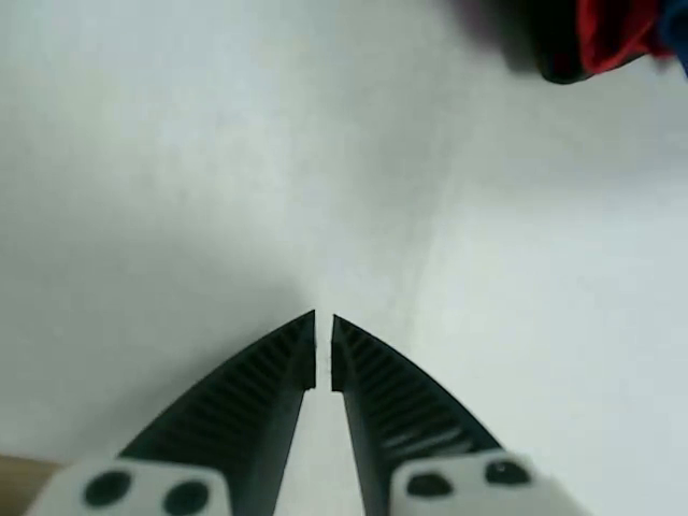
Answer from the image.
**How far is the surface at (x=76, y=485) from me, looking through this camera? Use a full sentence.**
From the viewpoint of this photo, the surface at (x=76, y=485) is 0.072 meters away.

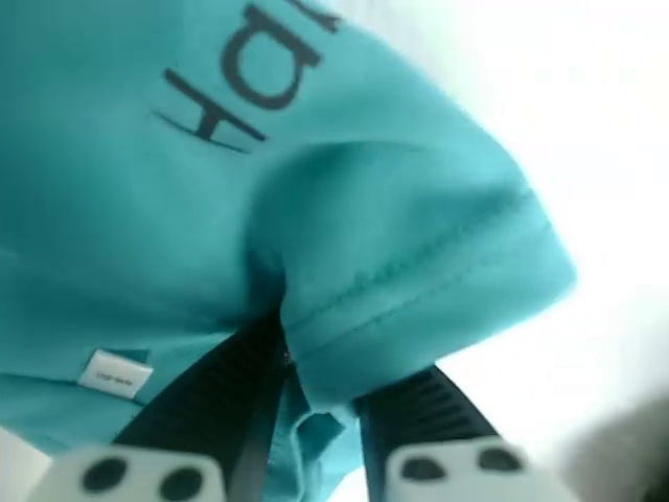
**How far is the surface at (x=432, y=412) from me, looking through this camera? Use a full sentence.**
From the viewpoint of this photo, the surface at (x=432, y=412) is 0.091 meters away.

